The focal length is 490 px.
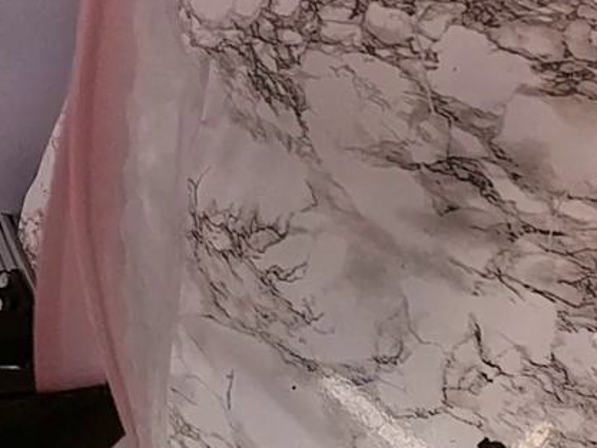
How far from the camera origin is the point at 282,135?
1.029 ft

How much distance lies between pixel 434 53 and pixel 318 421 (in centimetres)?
21.7

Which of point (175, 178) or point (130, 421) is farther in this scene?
point (175, 178)

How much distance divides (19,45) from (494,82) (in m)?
0.550

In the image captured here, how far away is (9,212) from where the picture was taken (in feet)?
2.087

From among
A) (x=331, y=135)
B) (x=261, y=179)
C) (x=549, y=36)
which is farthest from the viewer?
(x=261, y=179)

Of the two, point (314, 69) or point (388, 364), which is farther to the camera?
point (314, 69)

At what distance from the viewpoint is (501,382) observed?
8.23 inches

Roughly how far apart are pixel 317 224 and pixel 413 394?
11.1 centimetres

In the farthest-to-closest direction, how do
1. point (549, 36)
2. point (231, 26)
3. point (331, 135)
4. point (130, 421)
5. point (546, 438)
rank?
point (231, 26) → point (331, 135) → point (549, 36) → point (546, 438) → point (130, 421)

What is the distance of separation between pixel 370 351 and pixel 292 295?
2.36 inches

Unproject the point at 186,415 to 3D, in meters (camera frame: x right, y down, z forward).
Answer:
(-0.082, 0.137, 0.332)

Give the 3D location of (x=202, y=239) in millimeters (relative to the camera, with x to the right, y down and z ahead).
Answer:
(-68, 11, 345)

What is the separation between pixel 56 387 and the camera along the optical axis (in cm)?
9.3

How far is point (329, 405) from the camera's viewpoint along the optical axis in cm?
26.3

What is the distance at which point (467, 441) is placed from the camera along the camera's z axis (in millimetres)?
214

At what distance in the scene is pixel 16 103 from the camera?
0.555m

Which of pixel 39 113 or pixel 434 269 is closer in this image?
pixel 434 269

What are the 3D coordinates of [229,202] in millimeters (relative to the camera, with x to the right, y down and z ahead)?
(-47, -15, 334)

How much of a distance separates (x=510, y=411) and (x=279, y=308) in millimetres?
146

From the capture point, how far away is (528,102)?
0.220 m

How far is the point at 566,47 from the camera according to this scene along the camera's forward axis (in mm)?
211

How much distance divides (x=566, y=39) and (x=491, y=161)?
7.6cm
